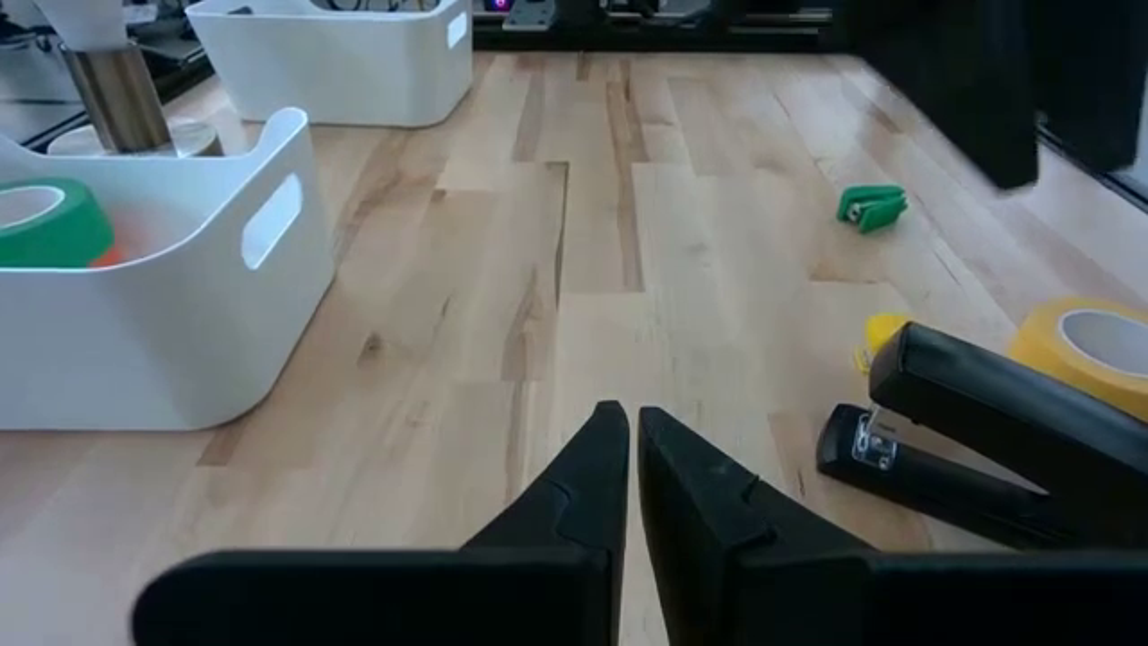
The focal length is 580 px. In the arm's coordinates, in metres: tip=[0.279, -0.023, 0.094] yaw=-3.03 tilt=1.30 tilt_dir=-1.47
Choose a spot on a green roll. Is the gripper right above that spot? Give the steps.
Green roll: at (45, 216)
Going straight down, the gripper lands: below the image
Offset right in the image ~ -0.241 m
Offset up in the image ~ 0.153 m
Image right, in the arm's axes = (cos(yaw), sin(yaw)) = (cos(-3.03), sin(-3.03)) = (-0.994, -0.111)
Image up, in the arm's axes = (-sin(yaw), cos(yaw)) = (0.111, -0.994)
Move = offset right * image right + offset up * image up = -0.241 * (-0.994, -0.111) + 0.153 * (0.111, -0.994) = (0.257, -0.125) m
Goal = tip + move = (0.279, -0.023) + (0.257, -0.125) = (0.536, -0.148) m
Length of the move = sqrt(0.257**2 + (-0.125)**2) = 0.286 m
Lined up (within 0.02 m)? 0.286 >= 0.02, so no
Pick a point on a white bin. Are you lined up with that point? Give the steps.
White bin: at (269, 270)
Going straight down, the gripper lands: below the image
Offset right in the image ~ -0.133 m
Offset up in the image ~ 0.124 m
Image right, in the arm's axes = (cos(yaw), sin(yaw)) = (cos(-3.03), sin(-3.03)) = (-0.994, -0.111)
Image up, in the arm's axes = (-sin(yaw), cos(yaw)) = (0.111, -0.994)
Move = offset right * image right + offset up * image up = -0.133 * (-0.994, -0.111) + 0.124 * (0.111, -0.994) = (0.146, -0.108) m
Goal = tip + move = (0.279, -0.023) + (0.146, -0.108) = (0.425, -0.131) m
Length of the move = sqrt(0.146**2 + (-0.108)**2) = 0.182 m
Lined up (within 0.02 m)? 0.182 >= 0.02, so no
